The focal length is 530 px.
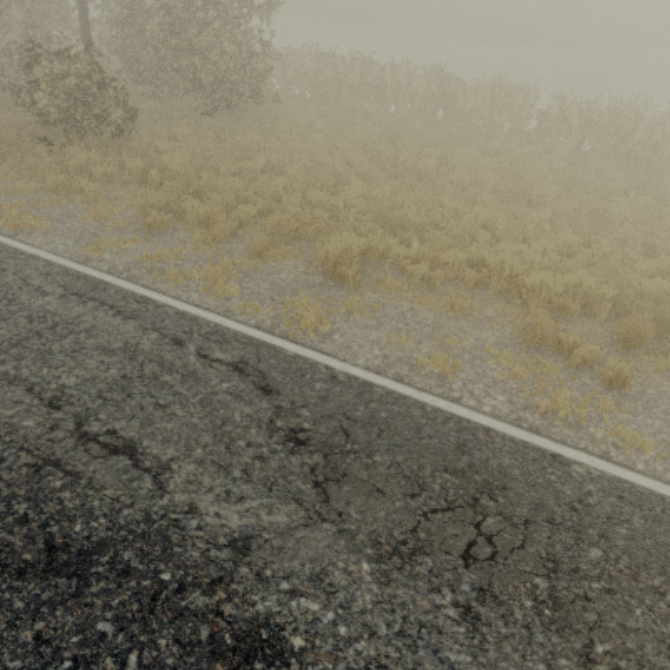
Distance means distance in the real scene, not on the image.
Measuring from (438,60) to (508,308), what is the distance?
95.8ft

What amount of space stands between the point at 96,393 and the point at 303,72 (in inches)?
726

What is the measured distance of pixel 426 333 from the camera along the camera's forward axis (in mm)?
7973

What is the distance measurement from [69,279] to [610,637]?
810 cm

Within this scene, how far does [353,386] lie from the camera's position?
6703 mm

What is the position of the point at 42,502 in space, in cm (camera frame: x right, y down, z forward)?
(-263, 148, 515)

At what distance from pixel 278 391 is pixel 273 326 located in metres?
1.59

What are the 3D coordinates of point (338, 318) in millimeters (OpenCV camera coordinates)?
(72, -292, 8190)

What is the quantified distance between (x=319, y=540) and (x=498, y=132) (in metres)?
15.1

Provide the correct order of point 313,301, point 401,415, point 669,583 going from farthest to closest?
point 313,301 → point 401,415 → point 669,583

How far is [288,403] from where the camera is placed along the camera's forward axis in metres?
6.37

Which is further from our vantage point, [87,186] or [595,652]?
[87,186]

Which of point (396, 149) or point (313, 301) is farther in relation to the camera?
point (396, 149)

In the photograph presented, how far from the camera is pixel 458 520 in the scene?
518 cm

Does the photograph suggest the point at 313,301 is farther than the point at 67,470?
Yes

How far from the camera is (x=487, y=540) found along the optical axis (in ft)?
16.5

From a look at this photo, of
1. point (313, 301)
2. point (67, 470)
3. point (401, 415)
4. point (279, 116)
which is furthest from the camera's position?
point (279, 116)

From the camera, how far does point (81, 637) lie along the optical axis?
426cm

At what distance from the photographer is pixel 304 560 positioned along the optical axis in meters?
4.79

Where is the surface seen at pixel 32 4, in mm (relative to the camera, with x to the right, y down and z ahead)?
(-10572, -11658, 18242)

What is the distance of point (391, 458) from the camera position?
18.9ft

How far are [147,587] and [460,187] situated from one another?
37.0ft
